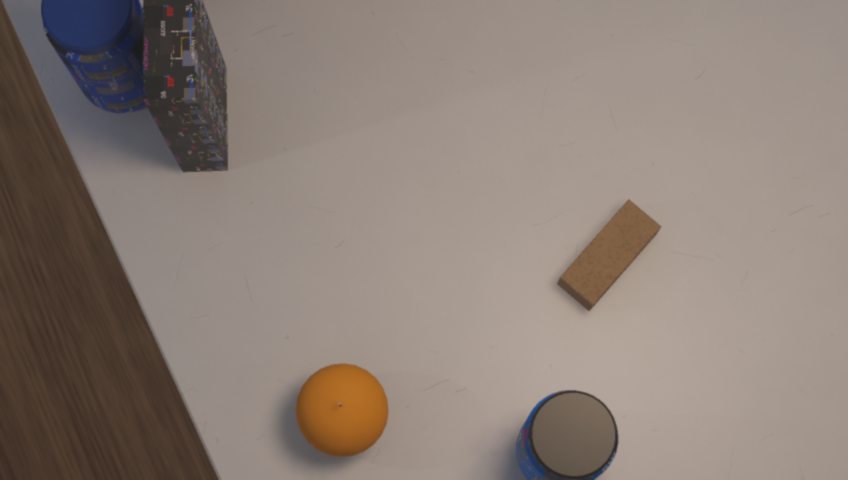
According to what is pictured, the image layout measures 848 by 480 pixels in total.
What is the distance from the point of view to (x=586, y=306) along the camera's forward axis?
1.278 metres

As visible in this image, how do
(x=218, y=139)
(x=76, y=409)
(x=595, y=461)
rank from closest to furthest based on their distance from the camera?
(x=595, y=461)
(x=218, y=139)
(x=76, y=409)

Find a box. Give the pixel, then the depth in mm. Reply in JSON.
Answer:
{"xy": [608, 255], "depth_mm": 1267}

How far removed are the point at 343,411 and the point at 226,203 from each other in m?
0.205

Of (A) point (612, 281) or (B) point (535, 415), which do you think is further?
(A) point (612, 281)

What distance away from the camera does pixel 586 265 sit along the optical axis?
4.150 feet

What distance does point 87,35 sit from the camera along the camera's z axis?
1.173 metres

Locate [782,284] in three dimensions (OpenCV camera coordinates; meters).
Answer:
(0.277, 0.034, 1.292)

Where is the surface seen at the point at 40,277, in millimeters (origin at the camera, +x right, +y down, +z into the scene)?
(-449, 44, 1953)

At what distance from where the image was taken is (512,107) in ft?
4.335

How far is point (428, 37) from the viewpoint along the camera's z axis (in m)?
1.334

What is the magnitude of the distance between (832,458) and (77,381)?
97.1cm

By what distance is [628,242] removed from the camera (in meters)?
1.269

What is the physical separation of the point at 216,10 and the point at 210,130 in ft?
0.576

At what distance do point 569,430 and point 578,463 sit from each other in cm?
2.3

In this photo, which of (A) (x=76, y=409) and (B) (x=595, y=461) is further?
(A) (x=76, y=409)

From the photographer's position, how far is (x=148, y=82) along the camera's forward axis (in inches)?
44.28

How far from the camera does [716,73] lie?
132.8 centimetres
